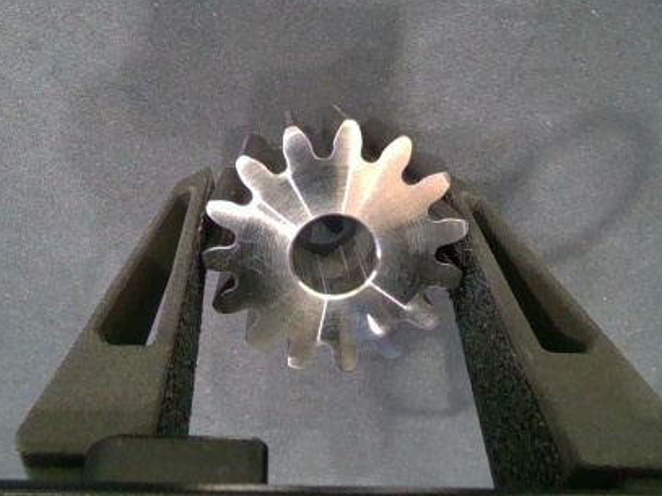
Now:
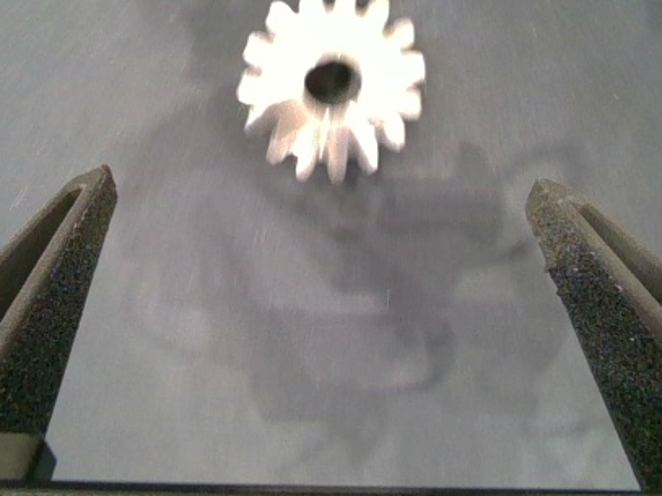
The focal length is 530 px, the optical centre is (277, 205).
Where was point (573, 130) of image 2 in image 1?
[595, 225]
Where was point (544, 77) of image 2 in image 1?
[562, 172]
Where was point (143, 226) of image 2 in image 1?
hidden
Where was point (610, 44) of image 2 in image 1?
[640, 132]
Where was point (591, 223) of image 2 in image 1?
on the gripper
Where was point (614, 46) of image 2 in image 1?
[643, 134]
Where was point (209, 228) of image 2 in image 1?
hidden
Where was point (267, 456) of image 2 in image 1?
out of view
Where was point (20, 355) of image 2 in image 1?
on the gripper
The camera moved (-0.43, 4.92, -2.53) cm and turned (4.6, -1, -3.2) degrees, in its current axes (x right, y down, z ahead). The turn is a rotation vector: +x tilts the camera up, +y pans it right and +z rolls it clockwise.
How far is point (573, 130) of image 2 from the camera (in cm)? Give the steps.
In image 1: (595, 225)
Lens distortion: small
Without the rotation = (595, 225) rotated by (-4.6, 1, 3.2) degrees = (607, 287)
Shift in y = 287 - 130 = 157 px
Pixels from centre = 287 - 205 = 82 px
Depth = (focal length * move down - pixels from centre * move ahead) / shift = (530 * 4.92 - 82 * (-2.53)) / 157 = (2607.6 - (-207.46)) / 157 = 2815.06 / 157 = 17.9 cm
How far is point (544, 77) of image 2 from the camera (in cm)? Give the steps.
In image 1: (562, 172)
Lens distortion: small
Without the rotation = (562, 172) rotated by (-4.6, 1, 3.2) degrees = (574, 231)
Shift in y = 231 - 77 = 154 px
Pixels from centre = 231 - 205 = 26 px
Depth = (focal length * move down - pixels from centre * move ahead) / shift = (530 * 4.92 - 26 * (-2.53)) / 154 = (2607.6 - (-65.78)) / 154 = 2673.38 / 154 = 17.4 cm
